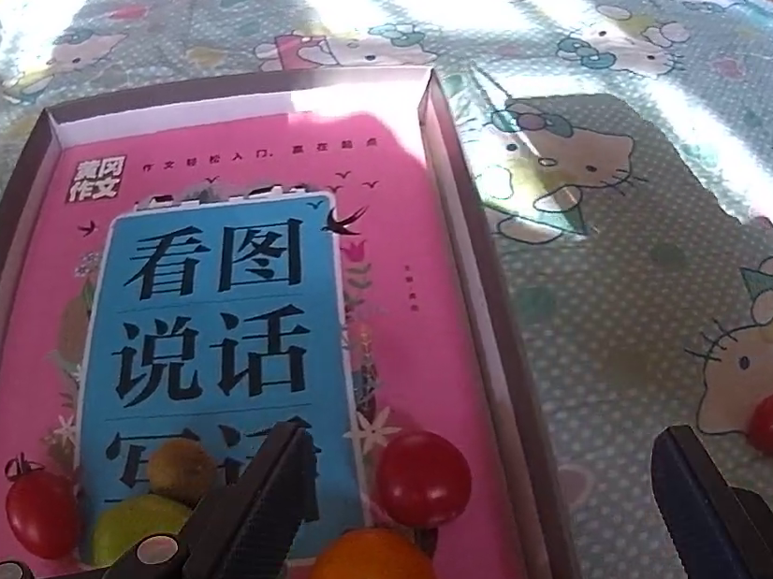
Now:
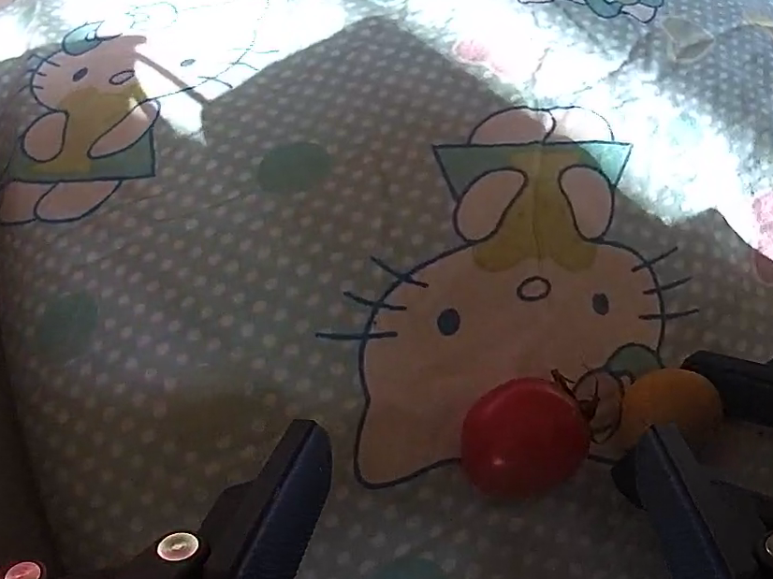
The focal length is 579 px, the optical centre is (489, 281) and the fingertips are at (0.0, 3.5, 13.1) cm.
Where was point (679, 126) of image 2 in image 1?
out of view
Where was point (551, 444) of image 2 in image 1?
out of view
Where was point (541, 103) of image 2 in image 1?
out of view
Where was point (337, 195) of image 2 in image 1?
[693, 279]
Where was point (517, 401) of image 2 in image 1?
out of view
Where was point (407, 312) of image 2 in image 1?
[727, 351]
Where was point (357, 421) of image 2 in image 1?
[700, 398]
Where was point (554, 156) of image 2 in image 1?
out of view
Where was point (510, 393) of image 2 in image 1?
out of view
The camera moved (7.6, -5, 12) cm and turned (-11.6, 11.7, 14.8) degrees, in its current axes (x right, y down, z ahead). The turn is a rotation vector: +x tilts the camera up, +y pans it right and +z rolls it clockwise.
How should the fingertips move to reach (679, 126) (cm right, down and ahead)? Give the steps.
Match in image 1: out of view, so can't triangulate
Depth by eye ≈ 19.2 cm
Right of the camera ≈ 6.7 cm
Down from the camera ≈ -5.5 cm
From the fingertips = (right, down, depth) − fingertips = (6.7, -5.5, 19.2) − (0.0, 3.5, 13.1) = (6.7, -9.0, 6.1) cm
Between the fingers? no
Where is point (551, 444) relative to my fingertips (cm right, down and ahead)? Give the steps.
Match in image 1: out of view, so can't triangulate
Depth by eye ≈ 12.0 cm
Right of the camera = (x − centre x) × depth / focal length = (551 − 489) × 12.0 / 579 = 1.3 cm
Down from the camera = (y − centre y) × depth / focal length = (444 − 281) × 12.0 / 579 = 3.4 cm
From the fingertips = (right, down, depth) − fingertips = (1.3, 3.4, 12.0) − (0.0, 3.5, 13.1) = (1.3, -0.1, -1.1) cm
Between the fingers? yes
